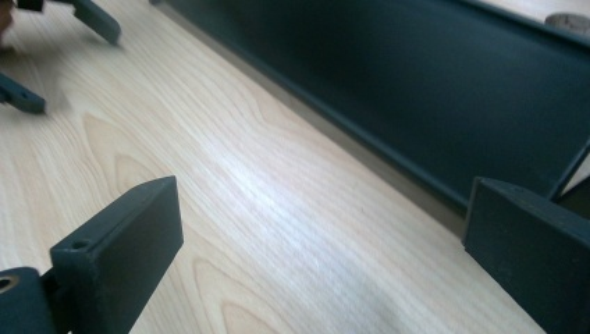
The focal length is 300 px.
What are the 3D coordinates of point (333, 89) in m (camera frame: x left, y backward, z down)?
(-0.026, -0.203, -0.052)

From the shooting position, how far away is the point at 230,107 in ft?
0.685

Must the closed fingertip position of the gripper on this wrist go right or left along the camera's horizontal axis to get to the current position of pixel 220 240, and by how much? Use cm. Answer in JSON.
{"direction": "left", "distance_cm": 4.6}

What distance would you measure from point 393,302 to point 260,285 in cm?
5.9

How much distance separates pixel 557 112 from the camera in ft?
0.591

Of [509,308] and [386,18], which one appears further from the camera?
[386,18]

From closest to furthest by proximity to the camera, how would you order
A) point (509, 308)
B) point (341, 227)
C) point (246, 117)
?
point (509, 308) < point (341, 227) < point (246, 117)

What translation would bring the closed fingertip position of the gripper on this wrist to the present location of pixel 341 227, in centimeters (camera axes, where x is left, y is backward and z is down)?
(-1.5, -4.2, 2.4)

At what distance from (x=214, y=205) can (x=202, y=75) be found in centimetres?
11.7

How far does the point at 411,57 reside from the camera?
0.710ft

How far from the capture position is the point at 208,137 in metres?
0.194

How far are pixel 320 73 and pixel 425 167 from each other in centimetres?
9.7

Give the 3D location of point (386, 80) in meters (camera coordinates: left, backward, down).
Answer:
(-0.062, -0.205, -0.059)

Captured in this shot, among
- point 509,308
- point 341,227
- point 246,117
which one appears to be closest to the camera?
point 509,308

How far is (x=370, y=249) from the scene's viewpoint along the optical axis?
147 millimetres

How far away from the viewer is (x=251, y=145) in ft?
0.617

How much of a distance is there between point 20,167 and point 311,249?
0.183m

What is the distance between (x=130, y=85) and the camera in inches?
8.99

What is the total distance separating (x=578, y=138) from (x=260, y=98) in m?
0.191

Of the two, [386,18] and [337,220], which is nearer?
[337,220]

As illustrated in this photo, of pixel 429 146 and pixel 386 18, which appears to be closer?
pixel 429 146

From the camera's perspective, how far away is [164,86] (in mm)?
225

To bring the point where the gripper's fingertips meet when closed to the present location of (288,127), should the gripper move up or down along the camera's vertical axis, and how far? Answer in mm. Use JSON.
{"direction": "up", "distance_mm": 32}

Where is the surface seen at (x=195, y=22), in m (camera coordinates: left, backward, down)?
(0.085, -0.259, -0.124)

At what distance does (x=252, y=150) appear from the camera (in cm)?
18.5

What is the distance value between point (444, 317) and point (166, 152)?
6.76 inches

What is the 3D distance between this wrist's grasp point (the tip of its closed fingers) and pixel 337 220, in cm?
5.1
